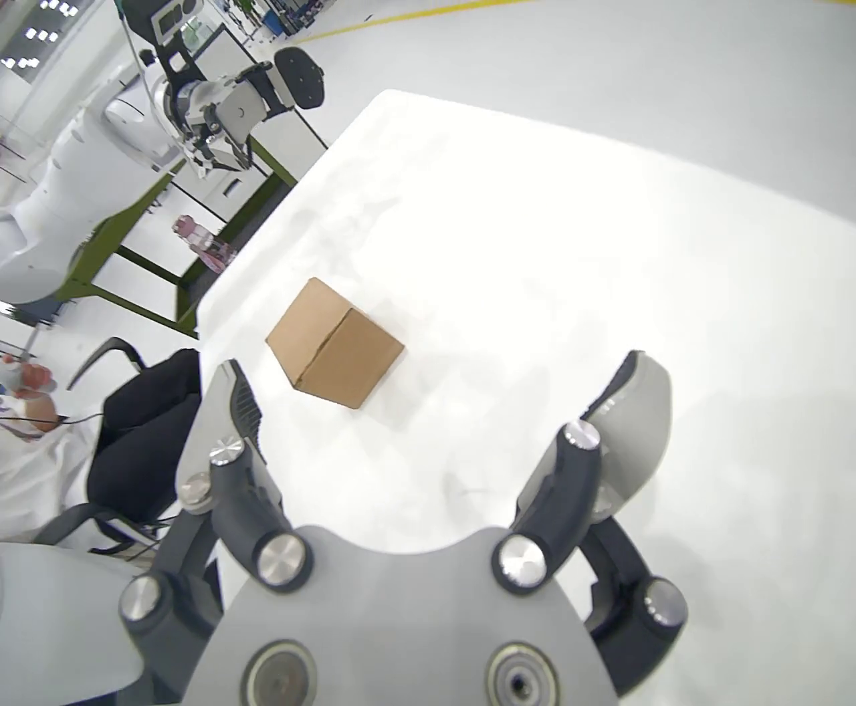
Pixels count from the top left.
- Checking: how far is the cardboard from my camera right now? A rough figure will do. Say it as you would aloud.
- Twenty-seven centimetres
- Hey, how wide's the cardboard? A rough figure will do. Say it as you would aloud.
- Eleven centimetres
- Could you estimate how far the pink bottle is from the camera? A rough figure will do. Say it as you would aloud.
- One hundred three centimetres
